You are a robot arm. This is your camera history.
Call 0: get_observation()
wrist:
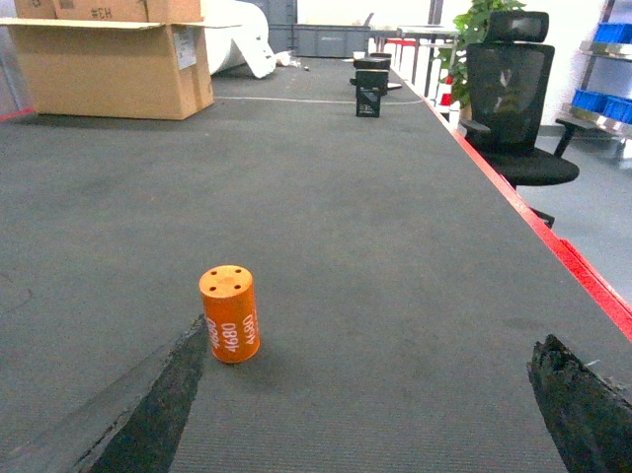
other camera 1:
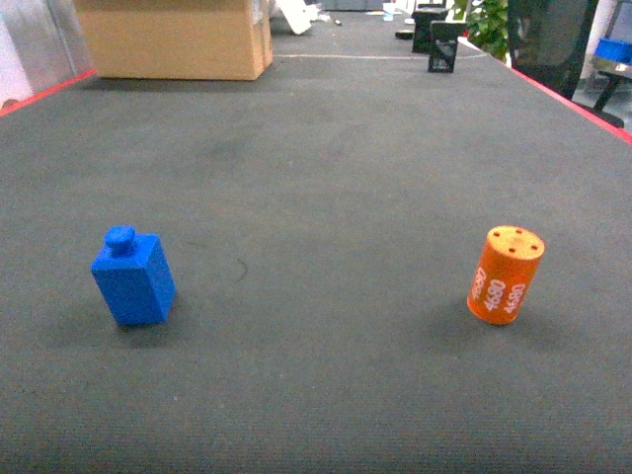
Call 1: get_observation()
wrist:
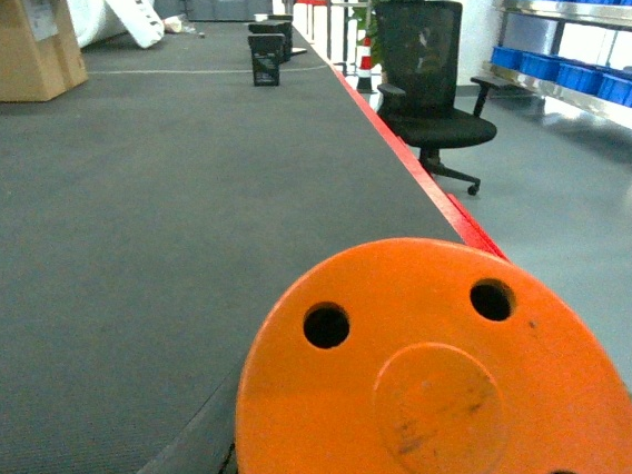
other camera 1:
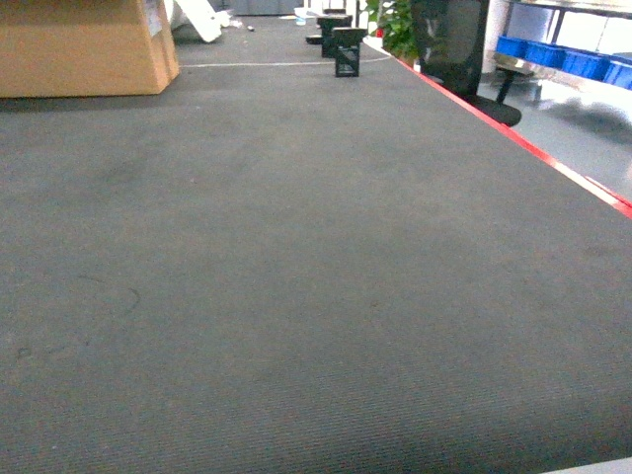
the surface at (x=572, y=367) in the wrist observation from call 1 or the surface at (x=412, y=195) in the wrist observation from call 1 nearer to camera The surface at (x=572, y=367) in the wrist observation from call 1 is closer to the camera.
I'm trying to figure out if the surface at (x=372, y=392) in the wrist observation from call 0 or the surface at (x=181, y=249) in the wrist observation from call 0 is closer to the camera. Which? The surface at (x=372, y=392) in the wrist observation from call 0 is in front.
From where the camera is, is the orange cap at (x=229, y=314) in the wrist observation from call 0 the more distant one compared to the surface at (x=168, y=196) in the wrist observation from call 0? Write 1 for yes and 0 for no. 0
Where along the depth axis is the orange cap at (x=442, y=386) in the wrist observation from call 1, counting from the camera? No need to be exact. Close to 3 inches.
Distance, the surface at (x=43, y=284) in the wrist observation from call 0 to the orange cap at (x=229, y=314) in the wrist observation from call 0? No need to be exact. roughly 11 inches
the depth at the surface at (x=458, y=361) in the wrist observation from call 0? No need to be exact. Somewhere near 15 inches.
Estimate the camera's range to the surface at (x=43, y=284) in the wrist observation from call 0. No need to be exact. 18 inches from the camera.
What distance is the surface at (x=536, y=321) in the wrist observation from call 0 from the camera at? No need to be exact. The surface at (x=536, y=321) in the wrist observation from call 0 sits about 17 inches away.
